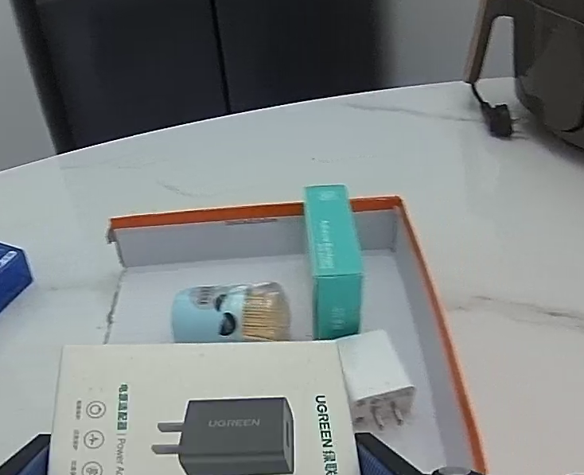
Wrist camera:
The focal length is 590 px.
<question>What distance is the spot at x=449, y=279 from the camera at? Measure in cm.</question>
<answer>about 45.3 cm</answer>
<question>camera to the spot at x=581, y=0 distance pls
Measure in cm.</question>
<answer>about 50.9 cm</answer>
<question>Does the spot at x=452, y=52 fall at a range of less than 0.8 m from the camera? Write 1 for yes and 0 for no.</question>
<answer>0</answer>
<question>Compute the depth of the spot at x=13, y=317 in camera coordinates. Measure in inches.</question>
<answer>about 17.5 in</answer>
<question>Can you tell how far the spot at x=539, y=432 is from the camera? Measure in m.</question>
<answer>about 0.336 m</answer>
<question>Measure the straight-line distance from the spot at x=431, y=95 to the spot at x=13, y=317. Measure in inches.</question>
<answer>about 21.7 in</answer>
